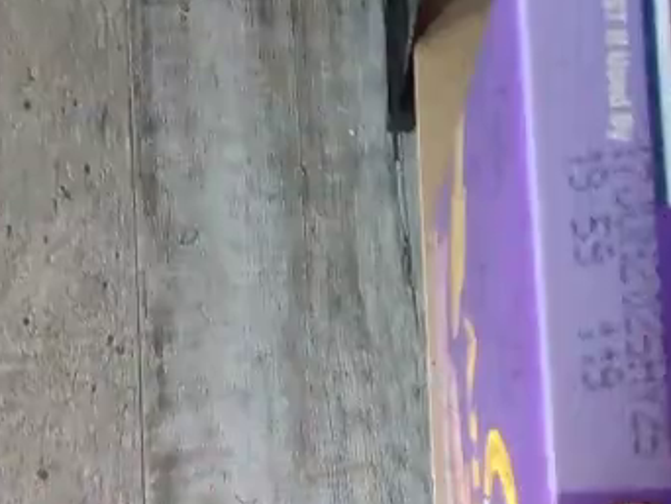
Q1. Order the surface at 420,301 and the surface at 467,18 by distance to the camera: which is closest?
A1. surface at 467,18

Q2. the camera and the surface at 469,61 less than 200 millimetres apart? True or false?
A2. False.

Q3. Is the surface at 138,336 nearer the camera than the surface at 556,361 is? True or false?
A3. False.

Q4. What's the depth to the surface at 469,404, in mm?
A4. 180

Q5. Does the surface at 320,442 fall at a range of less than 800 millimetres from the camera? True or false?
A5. True.

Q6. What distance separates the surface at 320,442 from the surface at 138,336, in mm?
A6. 68

